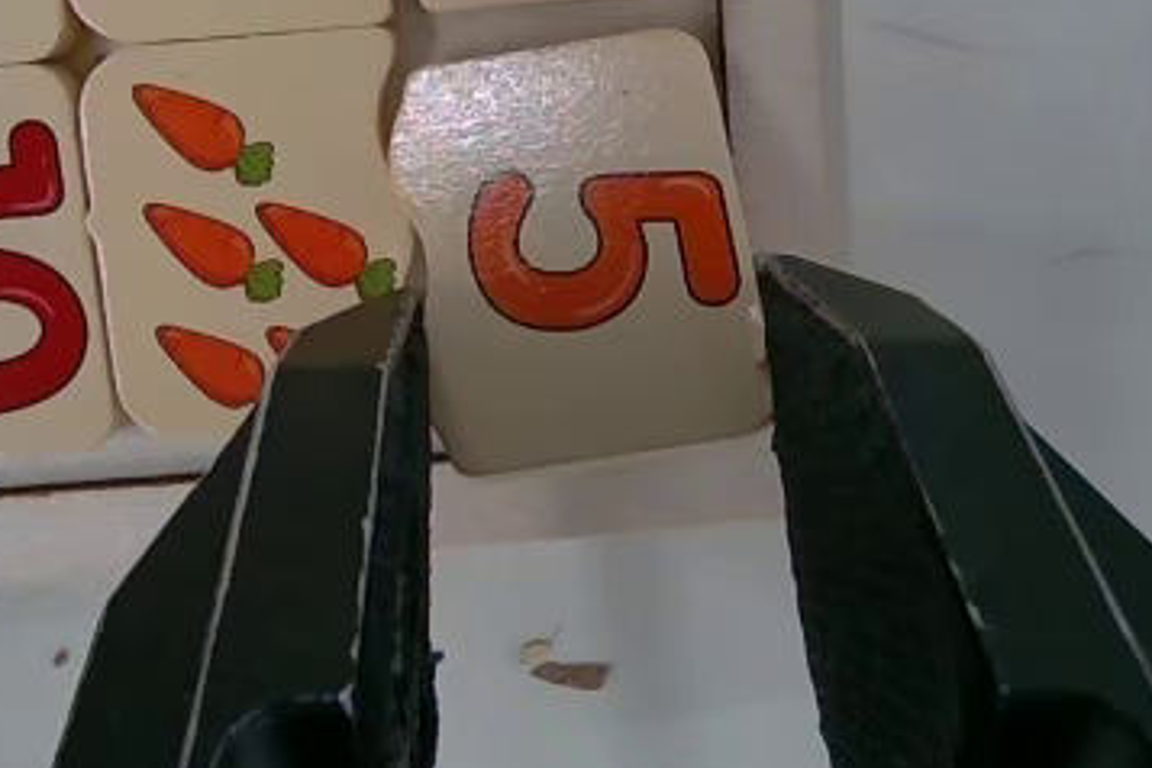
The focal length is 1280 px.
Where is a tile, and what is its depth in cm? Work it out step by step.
Pixel: (566, 172)
Opposite edges: (542, 48), (613, 452)
Size in pixels = sqrt((613 - 542)^2 + (452 - 48)^2) = 410 px
Real size: about 3.4 cm
Depth = focal length * real size / size in pixels = 1280 * 3.4 / 410 = 10.6 cm
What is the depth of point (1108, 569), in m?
0.065
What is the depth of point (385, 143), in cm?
11.3
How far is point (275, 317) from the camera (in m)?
0.115
